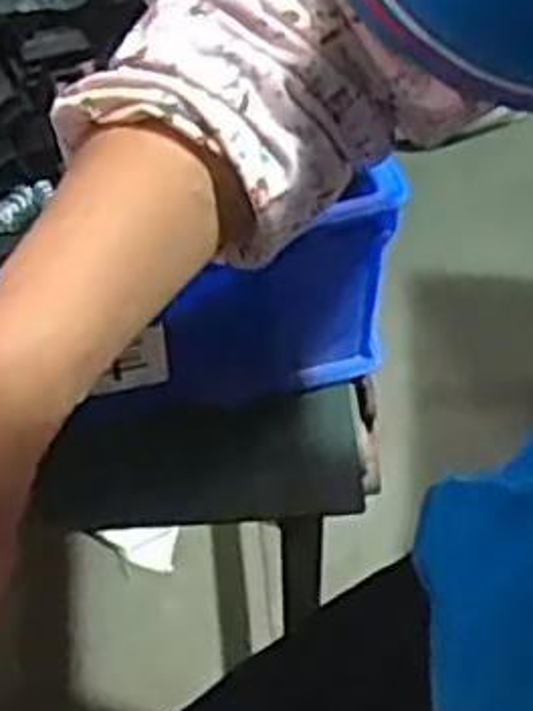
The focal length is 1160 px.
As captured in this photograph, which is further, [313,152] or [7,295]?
[313,152]

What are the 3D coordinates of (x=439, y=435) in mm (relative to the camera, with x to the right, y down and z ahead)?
(240, 110, 1622)

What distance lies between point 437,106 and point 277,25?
59 mm

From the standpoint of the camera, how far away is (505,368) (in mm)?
1659

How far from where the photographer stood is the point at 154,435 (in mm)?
635

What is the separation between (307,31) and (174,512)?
334 mm

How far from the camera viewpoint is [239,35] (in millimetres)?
341

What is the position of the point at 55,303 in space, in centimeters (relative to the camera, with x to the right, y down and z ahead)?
(-5.8, -1.4, 31.8)

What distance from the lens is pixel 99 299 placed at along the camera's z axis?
32.7cm

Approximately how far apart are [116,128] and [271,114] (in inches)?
1.83

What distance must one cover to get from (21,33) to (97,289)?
340 millimetres

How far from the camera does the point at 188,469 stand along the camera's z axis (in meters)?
0.631

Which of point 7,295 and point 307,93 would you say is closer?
point 7,295

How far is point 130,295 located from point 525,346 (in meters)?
1.391

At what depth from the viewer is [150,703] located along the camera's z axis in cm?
135.6

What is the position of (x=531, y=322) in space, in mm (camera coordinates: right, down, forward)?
(385, -49, 1691)

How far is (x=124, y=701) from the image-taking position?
4.413 ft

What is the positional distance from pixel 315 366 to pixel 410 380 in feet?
3.182

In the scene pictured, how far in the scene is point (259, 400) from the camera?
2.141 ft

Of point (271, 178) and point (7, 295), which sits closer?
point (7, 295)

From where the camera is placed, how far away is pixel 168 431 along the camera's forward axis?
2.089ft
